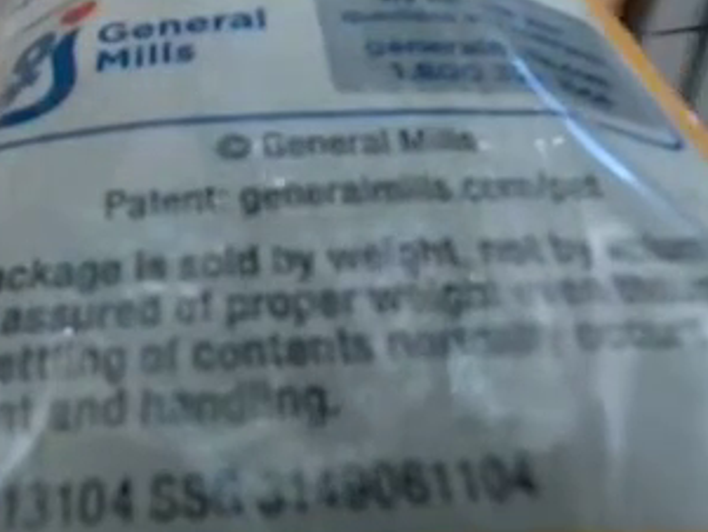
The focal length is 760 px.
- Straight-line distance, the surface at (393, 97) to the surface at (154, 5)? Round it.
- 2 centimetres
- From the camera's point of view, is the surface at (325, 142) more than 9 centimetres away? Return a boolean.
- false
- Please report the distance between the lens and the surface at (318, 118). Round it.
- 5 centimetres
- What distance is the surface at (332, 3) from the camera at? Round it.
- 6 centimetres
- Is the surface at (154, 5) less than 2 centimetres away from where the picture was taken? Return a boolean.
- false
- depth from camera for the surface at (528, 90)
Round it.
- 6 centimetres
- How far away does the surface at (393, 97) sit from the point where this was shot? Round it.
- 5 centimetres
- How far do you reckon the surface at (396, 102) is from the surface at (528, 90)? Round it.
- 1 centimetre
